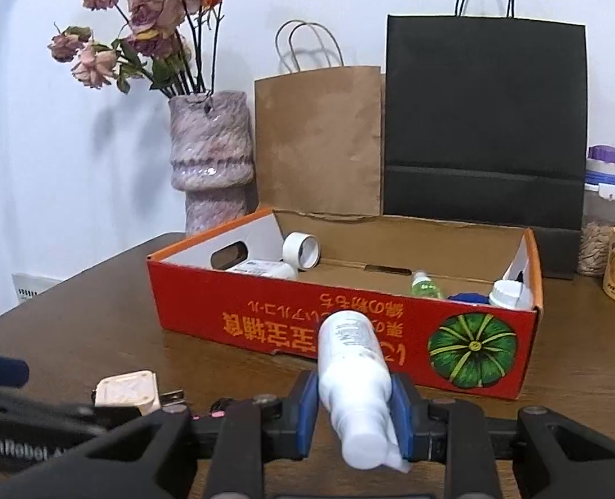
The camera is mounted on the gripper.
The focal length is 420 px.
In three-dimensional space, how far apart are the spot at pixel (532, 241) and the spot at pixel (262, 347)? Roughly is fine.
Answer: 27 cm
how far apart the spot at pixel (268, 259) and the spot at pixel (424, 108)
Roughly is fine.
Answer: 27 cm
How far into the scene is the spot at pixel (424, 108), counting from the camera? Roughly is fine.
Answer: 48 cm
Give me the depth of the spot at pixel (268, 259). Roughly is fine.
Answer: 53 cm
As seen in the photo, which lies farther from the camera: the spot at pixel (150, 219) or the spot at pixel (129, 54)?
Answer: The spot at pixel (150, 219)
Of the two, the spot at pixel (515, 107) and the spot at pixel (262, 347), which one is farther back?
Answer: The spot at pixel (515, 107)
What is the true 3D distance from the spot at pixel (515, 107) to the spot at pixel (129, 54)? Roughly is fine.
Answer: 59 cm
